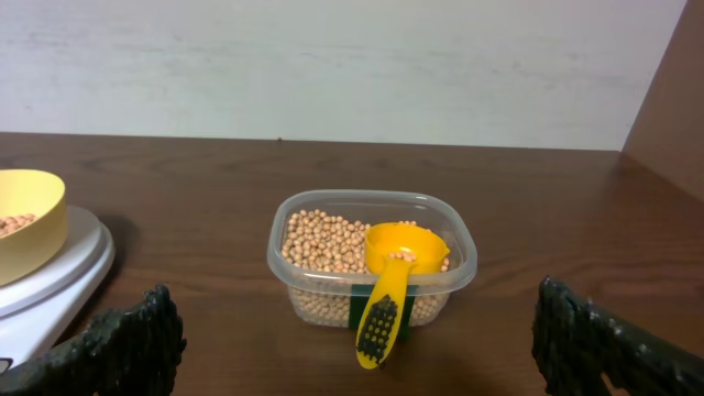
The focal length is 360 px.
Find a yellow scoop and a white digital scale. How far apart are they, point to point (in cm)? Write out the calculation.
Yellow scoop: at (392, 238), depth ≈ 30.6 cm
White digital scale: at (42, 298), depth ≈ 26.5 cm
Offset in the image plane ≈ 27.0 cm
Depth offset = 30.6 - 26.5 = 4.1 cm
Straight-line distance = √(offset in the image plane² + depth offset²) = √(27.0² + 4.1²) = 27.3 cm
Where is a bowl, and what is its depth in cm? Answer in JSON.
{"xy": [33, 188], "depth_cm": 30.8}
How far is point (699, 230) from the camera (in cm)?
45.9
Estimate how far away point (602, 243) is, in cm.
42.0
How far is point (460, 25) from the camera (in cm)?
54.3
